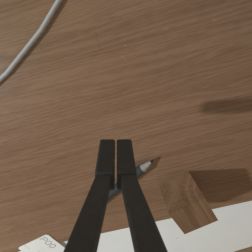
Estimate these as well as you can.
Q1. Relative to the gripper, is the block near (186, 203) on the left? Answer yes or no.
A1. No

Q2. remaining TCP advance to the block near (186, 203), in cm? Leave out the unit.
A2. 1.8

